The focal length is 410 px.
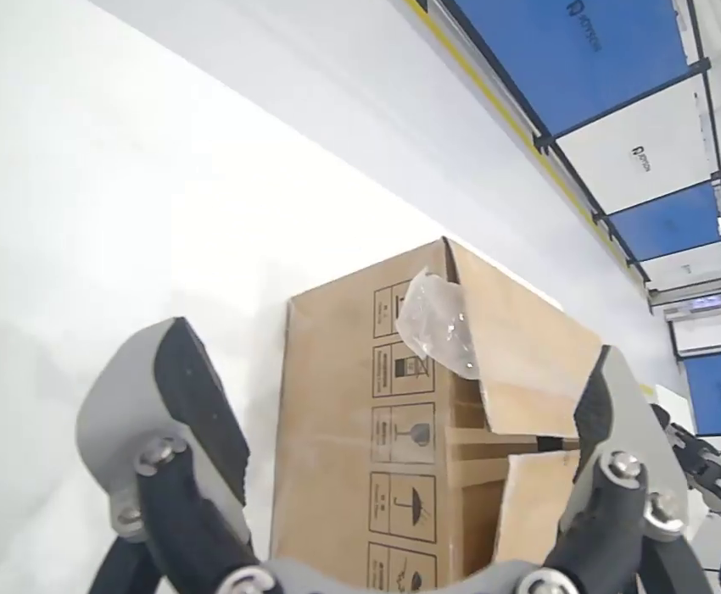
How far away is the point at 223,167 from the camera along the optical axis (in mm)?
339

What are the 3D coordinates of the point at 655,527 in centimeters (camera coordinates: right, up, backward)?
(5.6, -4.4, -6.8)

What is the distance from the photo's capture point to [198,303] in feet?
0.985

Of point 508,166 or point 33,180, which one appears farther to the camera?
point 508,166

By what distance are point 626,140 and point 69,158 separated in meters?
3.500

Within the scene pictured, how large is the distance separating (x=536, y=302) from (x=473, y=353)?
0.122 m

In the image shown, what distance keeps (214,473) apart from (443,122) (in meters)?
2.130

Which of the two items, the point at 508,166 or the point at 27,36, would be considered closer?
the point at 27,36

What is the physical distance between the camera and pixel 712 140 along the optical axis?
108.00 inches

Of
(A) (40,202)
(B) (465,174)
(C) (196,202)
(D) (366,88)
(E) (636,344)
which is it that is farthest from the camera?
(E) (636,344)

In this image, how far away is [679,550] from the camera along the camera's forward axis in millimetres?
66

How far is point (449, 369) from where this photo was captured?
20.6 centimetres

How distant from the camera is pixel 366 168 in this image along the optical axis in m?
1.484

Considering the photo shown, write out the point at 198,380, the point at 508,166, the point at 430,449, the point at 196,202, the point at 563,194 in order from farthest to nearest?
the point at 563,194
the point at 508,166
the point at 196,202
the point at 430,449
the point at 198,380

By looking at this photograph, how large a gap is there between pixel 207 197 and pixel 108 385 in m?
0.260

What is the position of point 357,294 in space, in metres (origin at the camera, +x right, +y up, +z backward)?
(-0.001, 0.002, -0.281)

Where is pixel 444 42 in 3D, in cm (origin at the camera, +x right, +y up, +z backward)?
(44.0, 135.3, -219.1)

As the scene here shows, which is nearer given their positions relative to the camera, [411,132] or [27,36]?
[27,36]

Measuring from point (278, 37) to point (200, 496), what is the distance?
59.78 inches

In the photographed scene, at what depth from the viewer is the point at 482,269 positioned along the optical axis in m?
0.258

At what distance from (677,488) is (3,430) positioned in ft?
0.939

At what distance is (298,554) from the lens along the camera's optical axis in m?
0.257

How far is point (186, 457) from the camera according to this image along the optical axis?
0.264 feet
